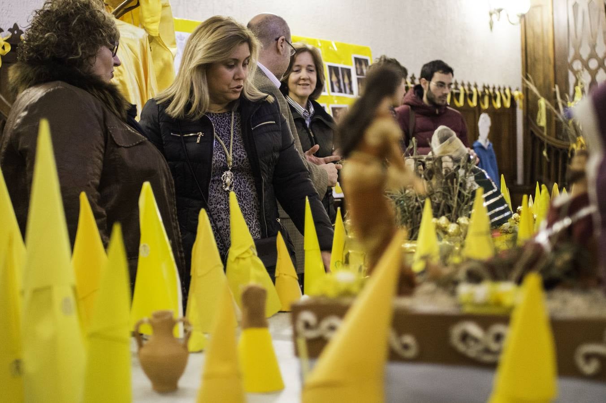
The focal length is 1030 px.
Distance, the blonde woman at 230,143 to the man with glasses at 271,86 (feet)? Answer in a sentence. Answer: It comes to 1.4 ft.
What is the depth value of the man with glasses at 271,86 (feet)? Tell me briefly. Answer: Estimated at 10.3 ft.
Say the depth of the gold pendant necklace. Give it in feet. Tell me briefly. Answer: 9.1 ft.
